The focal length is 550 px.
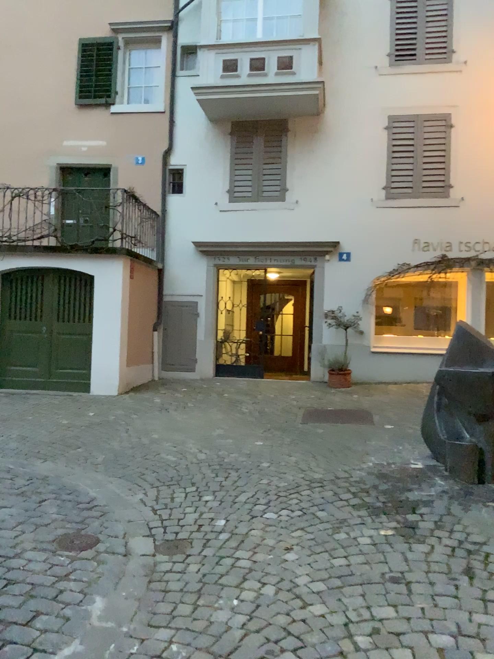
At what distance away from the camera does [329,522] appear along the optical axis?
11.3ft

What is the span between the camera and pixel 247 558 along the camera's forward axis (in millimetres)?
3016

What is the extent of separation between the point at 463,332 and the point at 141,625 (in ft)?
11.4

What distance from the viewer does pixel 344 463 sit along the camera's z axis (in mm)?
4625

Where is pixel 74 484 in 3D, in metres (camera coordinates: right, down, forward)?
(-1.35, 1.28, 4.32)

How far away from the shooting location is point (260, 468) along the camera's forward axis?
15.3 feet

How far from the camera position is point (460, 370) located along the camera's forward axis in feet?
13.7

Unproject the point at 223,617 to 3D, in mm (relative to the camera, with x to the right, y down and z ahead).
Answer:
(-99, 1323, 2449)

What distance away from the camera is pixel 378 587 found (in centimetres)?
263

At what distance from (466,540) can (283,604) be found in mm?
1220

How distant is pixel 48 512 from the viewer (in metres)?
3.71

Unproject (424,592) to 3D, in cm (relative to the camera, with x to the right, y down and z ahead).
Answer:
(84, 127, 257)

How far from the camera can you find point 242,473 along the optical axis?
4.55m

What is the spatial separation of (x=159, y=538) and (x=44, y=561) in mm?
687

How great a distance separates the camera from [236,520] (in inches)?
141
